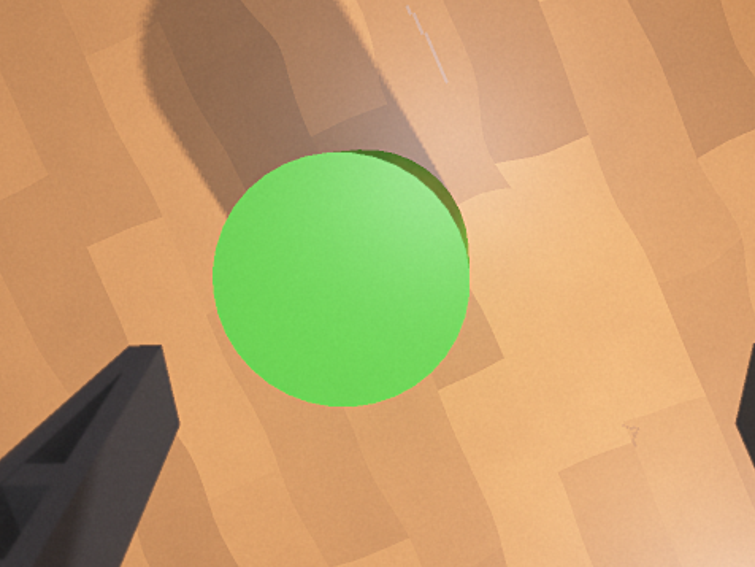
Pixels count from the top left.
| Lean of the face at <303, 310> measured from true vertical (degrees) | 90 |
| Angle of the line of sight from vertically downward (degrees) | 13 |
